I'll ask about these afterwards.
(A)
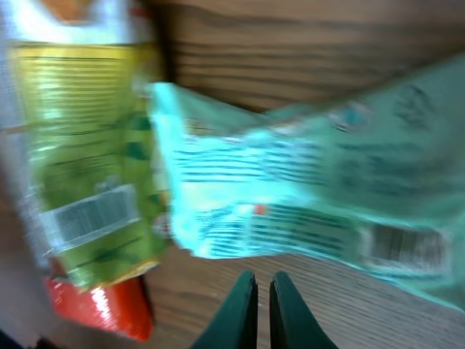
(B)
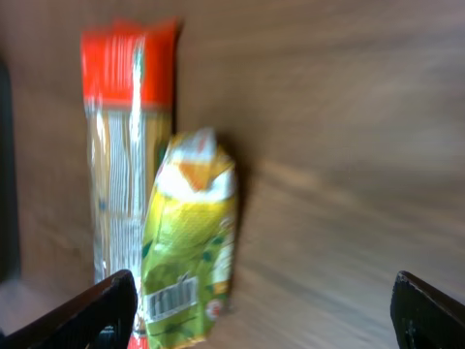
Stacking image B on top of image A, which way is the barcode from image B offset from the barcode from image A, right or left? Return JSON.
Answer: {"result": "right"}
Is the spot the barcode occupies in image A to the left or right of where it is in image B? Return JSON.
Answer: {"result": "left"}
